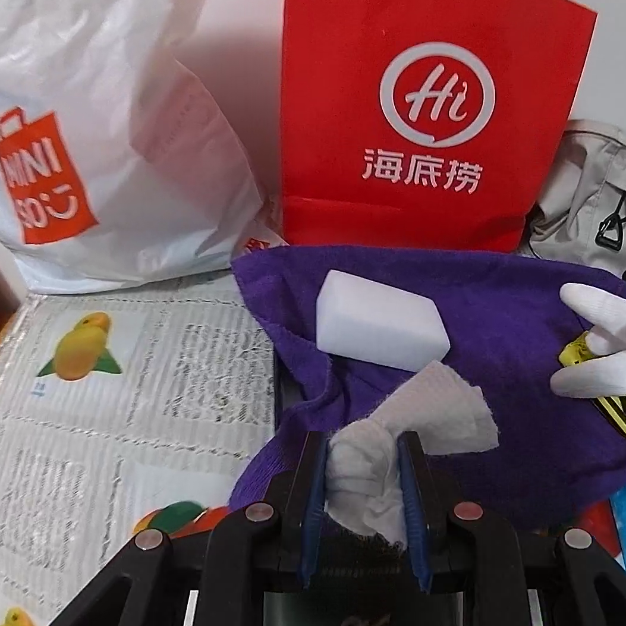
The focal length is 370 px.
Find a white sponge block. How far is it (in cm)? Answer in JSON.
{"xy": [383, 322], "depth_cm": 22.3}
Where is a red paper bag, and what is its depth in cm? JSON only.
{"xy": [427, 96], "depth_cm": 21.3}
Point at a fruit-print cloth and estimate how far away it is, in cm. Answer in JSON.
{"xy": [88, 364], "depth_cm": 22.0}
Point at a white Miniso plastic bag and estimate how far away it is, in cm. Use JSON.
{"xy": [88, 132], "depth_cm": 13.3}
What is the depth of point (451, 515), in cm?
7.7
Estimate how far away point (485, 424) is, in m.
0.144
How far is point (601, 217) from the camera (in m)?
0.298
